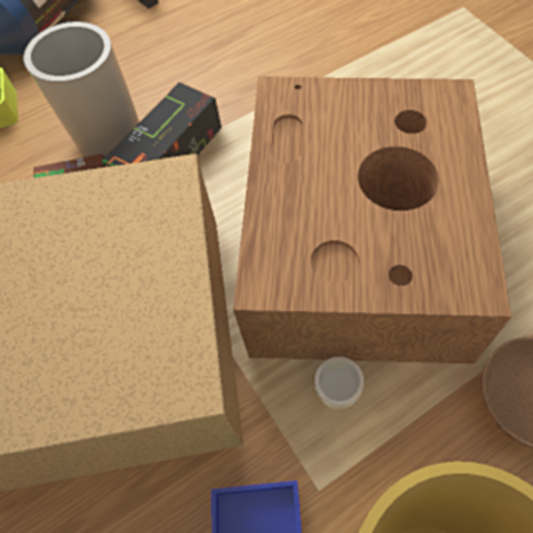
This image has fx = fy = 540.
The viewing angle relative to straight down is 29°.
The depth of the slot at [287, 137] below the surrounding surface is 0.4 cm.
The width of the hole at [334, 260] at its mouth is 2.8 cm.
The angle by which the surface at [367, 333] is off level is 90°.
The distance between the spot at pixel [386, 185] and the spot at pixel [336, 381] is 14.0 cm.
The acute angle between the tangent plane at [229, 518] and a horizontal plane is 0°.
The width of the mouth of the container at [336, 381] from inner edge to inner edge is 2.5 cm.
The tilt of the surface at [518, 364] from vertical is 90°.
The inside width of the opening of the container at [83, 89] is 5.1 cm.
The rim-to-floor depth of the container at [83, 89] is 8.6 cm.
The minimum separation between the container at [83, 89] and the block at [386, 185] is 10.5 cm.
